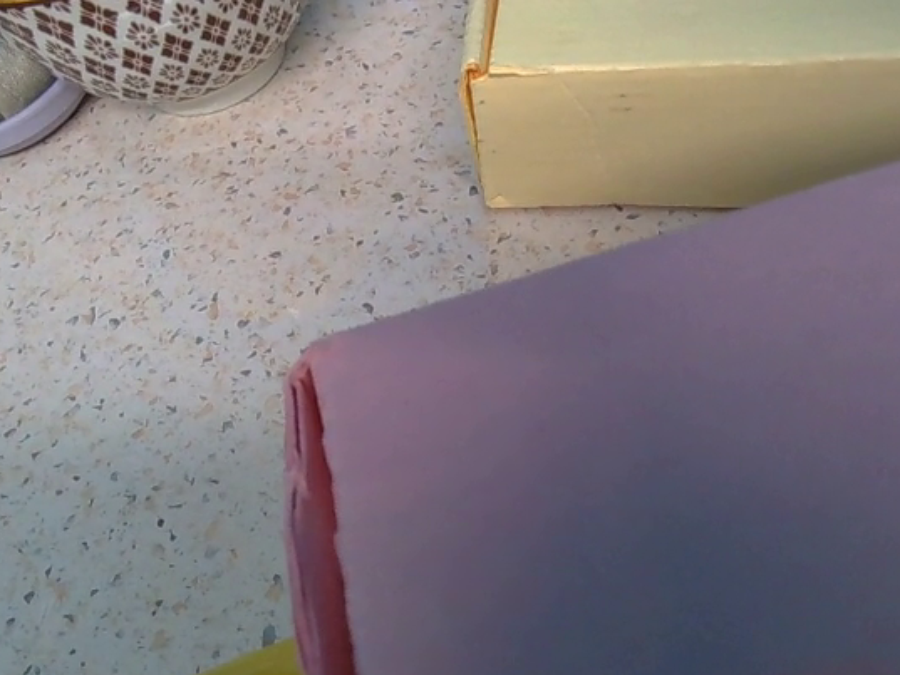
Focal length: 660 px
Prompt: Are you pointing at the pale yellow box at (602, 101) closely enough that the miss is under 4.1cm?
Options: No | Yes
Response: No

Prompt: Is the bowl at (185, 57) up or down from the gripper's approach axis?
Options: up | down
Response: up

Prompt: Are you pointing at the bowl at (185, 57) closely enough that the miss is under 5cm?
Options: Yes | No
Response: No

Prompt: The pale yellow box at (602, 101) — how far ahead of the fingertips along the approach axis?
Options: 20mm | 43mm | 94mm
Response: 94mm

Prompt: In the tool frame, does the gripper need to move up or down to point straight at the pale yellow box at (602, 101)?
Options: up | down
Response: up

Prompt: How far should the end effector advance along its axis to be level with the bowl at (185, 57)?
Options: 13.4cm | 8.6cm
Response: 13.4cm

